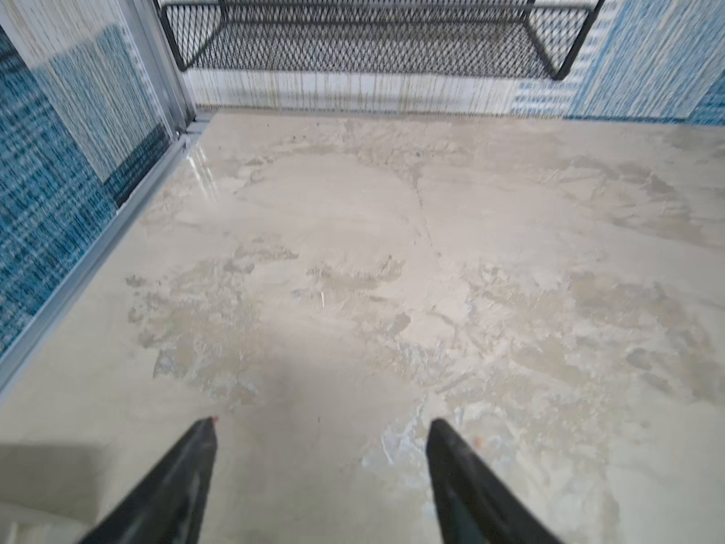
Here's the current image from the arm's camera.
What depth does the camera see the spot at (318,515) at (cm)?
14.7 cm or so.

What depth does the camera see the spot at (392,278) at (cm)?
23.4 cm or so.

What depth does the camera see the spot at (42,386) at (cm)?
16.6 cm or so.

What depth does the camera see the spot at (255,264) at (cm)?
23.3 cm or so.

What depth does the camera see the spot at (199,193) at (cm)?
28.0 cm or so.

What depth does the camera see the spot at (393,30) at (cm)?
32.9 cm or so.

